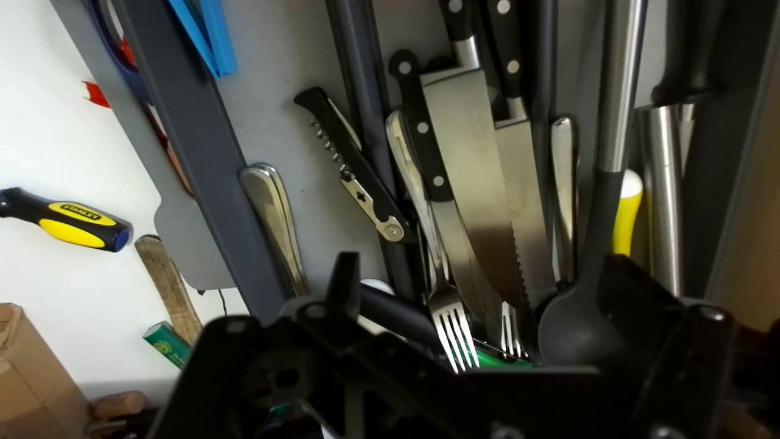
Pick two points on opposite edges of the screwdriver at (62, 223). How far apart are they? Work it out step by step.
Real span ≈ 3.0 cm
Endpoints: (58, 239), (69, 201)
Apparent span = √((69 - 58)² + (239 - 201)²) = 40 px
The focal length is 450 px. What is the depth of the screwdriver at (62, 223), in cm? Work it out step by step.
Distance from the camera = focal length · real span / apparent span = 450 · 3.0 / 40 = 33.8 cm
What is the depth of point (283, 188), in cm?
32.7
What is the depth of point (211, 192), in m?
0.30
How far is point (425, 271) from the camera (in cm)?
35.6
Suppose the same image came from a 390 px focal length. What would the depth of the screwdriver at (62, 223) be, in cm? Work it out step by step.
Distance from the camera = focal length · real span / apparent span = 390 · 3.0 / 40 = 29.2 cm
